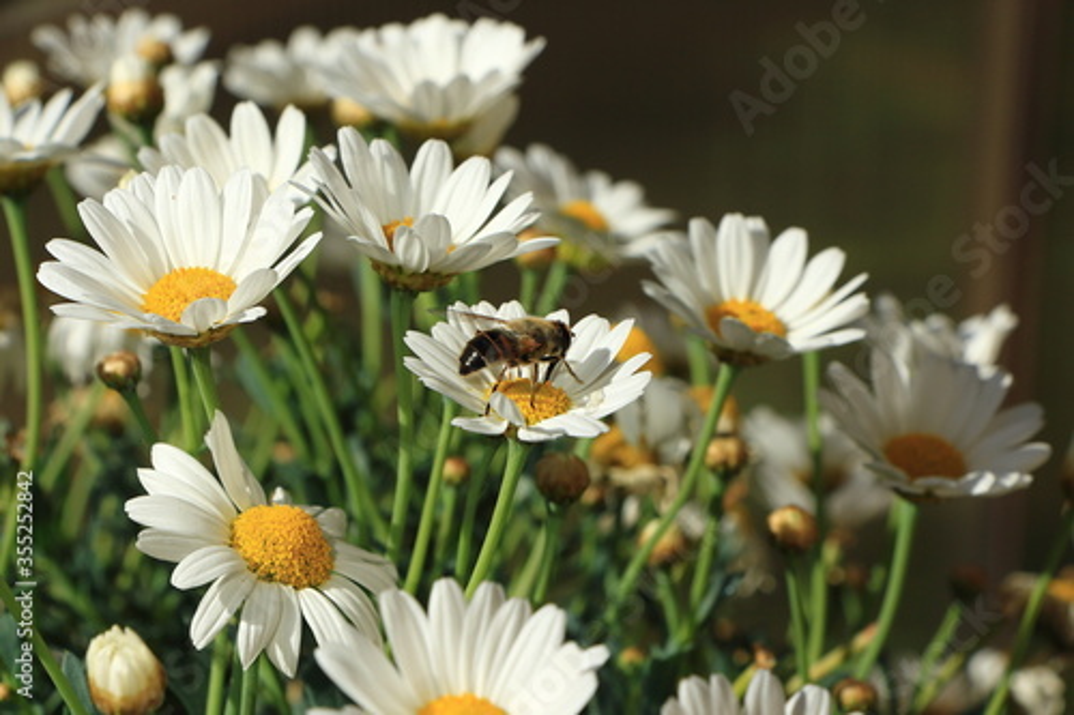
From the camera's point of view, which is nearer: the yellow pollen disc @ column 282, row 546 or the daisy bud @ column 134, row 91? Answer in a sentence.
Of the yellow pollen disc @ column 282, row 546 and the daisy bud @ column 134, row 91, the shallower in depth is the yellow pollen disc.
Which is closest to the camera between the white daisy flower @ column 467, row 658 and the green stem @ column 819, row 507? Answer in a sentence.
Weighing the white daisy flower @ column 467, row 658 against the green stem @ column 819, row 507 for camera distance, the nearer is the white daisy flower.
